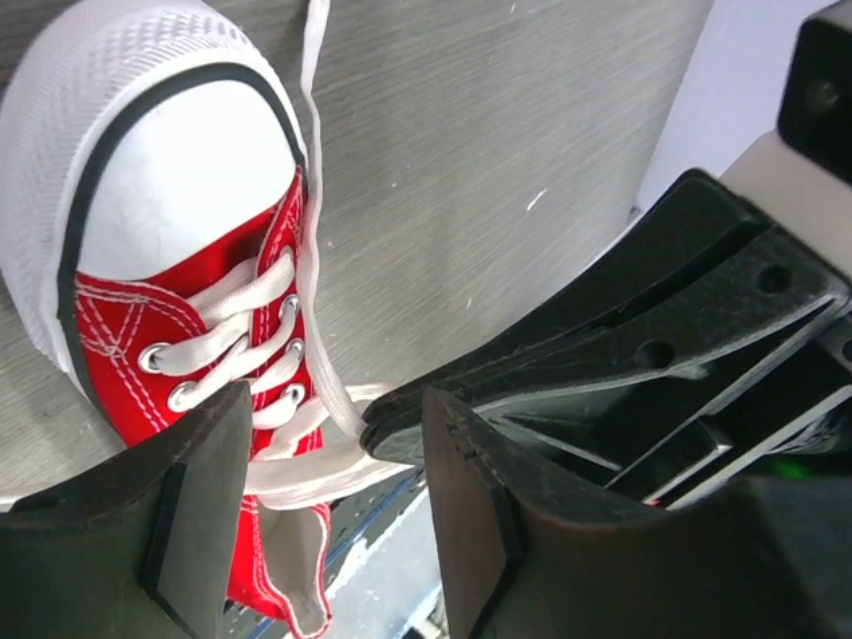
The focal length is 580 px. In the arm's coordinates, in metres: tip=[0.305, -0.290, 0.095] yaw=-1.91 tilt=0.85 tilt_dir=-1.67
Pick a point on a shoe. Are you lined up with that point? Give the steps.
Shoe: pixel (157, 173)
Going straight down, the gripper lands at: (245, 332)
Offset right in the image ≈ -0.018 m
Offset up in the image ≈ 0.056 m
Image right, in the arm's axes = (cos(yaw), sin(yaw)) = (cos(-1.91), sin(-1.91)) = (-0.333, -0.943)
Image up, in the arm's axes = (-sin(yaw), cos(yaw)) = (0.943, -0.333)
Move = offset right × image right + offset up × image up = -0.018 × (-0.333, -0.943) + 0.056 × (0.943, -0.333) = (0.059, -0.002) m
Target = tip + move = (0.305, -0.290) + (0.059, -0.002) = (0.364, -0.292) m
Distance to move = √(0.059² + (-0.002)²) = 0.059 m
Lined up (within 0.02 m)? 0.059 ≥ 0.02, so no
